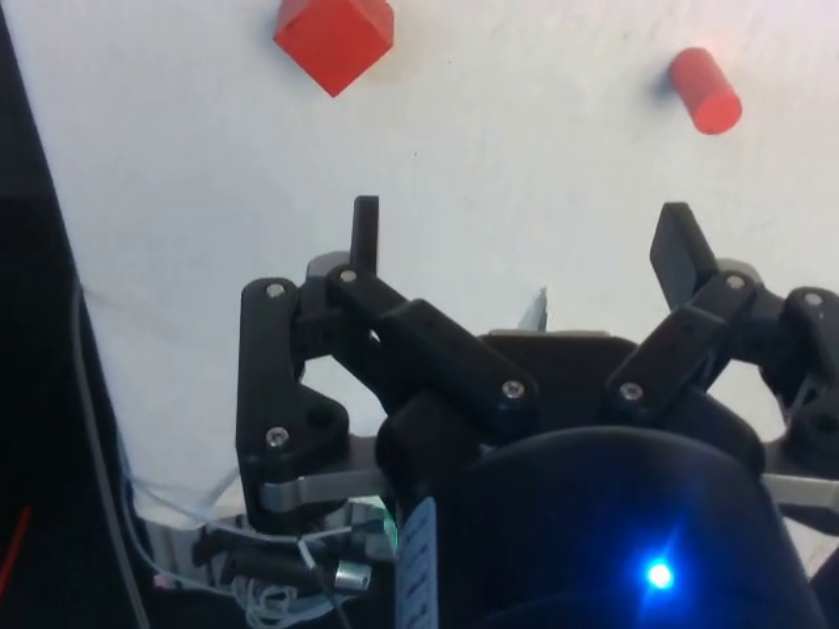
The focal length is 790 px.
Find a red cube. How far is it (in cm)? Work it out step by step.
Pixel: (336, 38)
Endpoints: (281, 48), (390, 48)
Size in pixels = 390 - 281 = 109 px
Real size: about 6.3 cm
Depth = focal length * real size / size in pixels = 790 * 6.3 / 109 = 45.7 cm
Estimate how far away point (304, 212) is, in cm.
60.1
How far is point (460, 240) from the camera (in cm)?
62.0
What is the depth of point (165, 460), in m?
0.812
